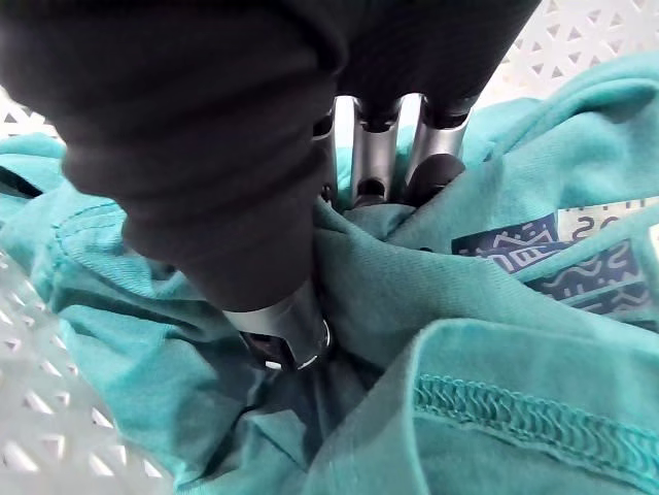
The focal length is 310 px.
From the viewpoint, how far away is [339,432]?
7.8 cm

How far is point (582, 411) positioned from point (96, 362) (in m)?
0.133

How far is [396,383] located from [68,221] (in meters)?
0.110

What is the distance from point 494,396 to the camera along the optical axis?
7.3cm

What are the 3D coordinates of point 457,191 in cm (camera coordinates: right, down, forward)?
(3.8, -1.9, 8.6)

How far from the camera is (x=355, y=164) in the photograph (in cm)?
9.2

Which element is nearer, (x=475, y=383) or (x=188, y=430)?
(x=475, y=383)

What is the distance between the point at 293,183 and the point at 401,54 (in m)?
0.034

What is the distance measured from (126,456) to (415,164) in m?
0.122

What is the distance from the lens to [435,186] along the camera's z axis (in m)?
0.089

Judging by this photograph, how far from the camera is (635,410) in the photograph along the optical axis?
0.216 feet

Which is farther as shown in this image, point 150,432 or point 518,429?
point 150,432

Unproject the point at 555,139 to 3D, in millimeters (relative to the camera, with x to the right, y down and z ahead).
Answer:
(67, -34, 90)

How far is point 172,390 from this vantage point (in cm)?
9.9

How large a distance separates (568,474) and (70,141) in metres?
0.116

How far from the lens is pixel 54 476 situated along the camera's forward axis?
0.074m

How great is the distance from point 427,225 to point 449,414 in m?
0.048

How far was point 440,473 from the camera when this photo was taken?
2.84 inches

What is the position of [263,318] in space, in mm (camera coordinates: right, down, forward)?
(-13, 14, 71)

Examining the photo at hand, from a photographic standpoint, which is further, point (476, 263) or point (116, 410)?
point (116, 410)

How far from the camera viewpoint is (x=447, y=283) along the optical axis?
0.074 m
